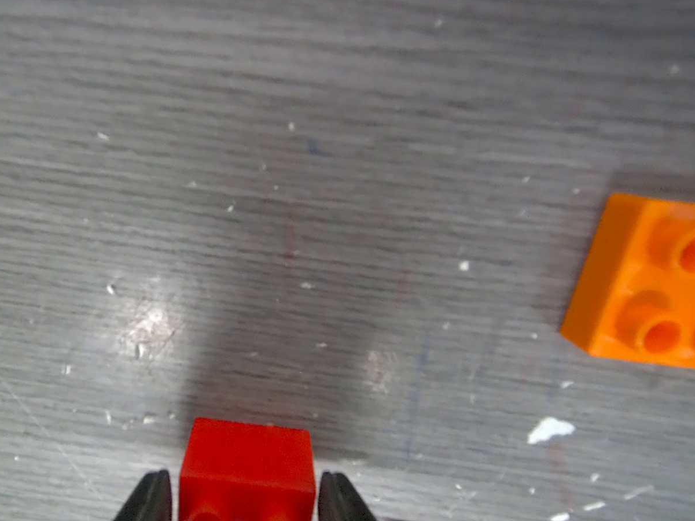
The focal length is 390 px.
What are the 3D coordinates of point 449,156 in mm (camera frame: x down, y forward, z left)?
(-20, 89, -20)

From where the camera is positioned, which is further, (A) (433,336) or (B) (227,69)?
(A) (433,336)

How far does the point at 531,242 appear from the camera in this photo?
0.098m

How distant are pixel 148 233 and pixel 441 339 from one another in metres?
0.074

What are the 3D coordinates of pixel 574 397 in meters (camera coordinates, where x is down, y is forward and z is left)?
(0.032, 0.111, -0.054)

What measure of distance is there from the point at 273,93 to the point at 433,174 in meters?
0.038

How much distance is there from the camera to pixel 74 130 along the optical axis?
0.074m

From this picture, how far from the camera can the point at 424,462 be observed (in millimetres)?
111

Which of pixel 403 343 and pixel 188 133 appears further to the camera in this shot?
pixel 403 343

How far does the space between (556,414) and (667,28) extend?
0.262 feet

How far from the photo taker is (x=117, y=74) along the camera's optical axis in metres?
0.073

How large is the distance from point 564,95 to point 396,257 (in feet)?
0.142

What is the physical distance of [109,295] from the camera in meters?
0.085

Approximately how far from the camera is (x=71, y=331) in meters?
0.086

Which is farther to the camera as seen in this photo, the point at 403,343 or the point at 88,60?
the point at 403,343

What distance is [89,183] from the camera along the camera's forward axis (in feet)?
0.255

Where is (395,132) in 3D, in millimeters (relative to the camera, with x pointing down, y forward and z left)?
(-25, 86, -9)

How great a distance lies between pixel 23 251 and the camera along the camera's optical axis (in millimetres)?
79

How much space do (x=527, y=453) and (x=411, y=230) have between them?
66mm

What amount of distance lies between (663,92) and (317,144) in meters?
0.067

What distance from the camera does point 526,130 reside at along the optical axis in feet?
0.297
